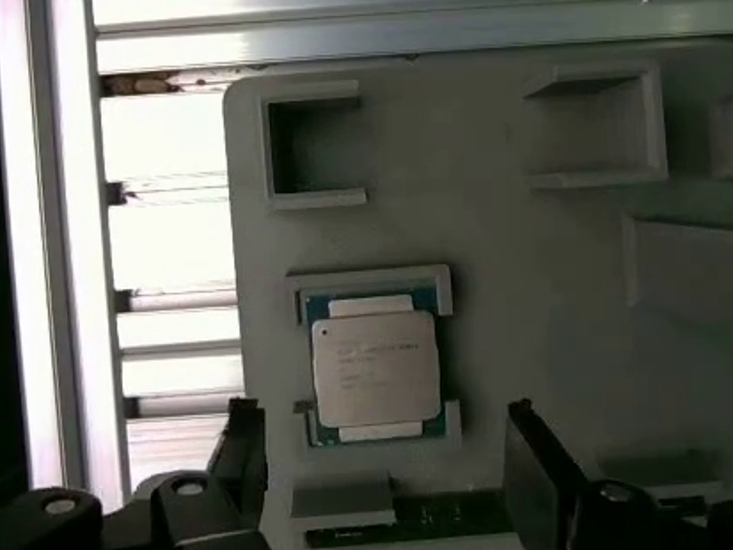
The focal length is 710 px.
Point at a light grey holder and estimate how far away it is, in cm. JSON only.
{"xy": [600, 125], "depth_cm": 25.3}
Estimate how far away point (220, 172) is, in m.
0.26
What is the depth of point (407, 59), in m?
0.26
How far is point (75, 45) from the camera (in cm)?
25.8
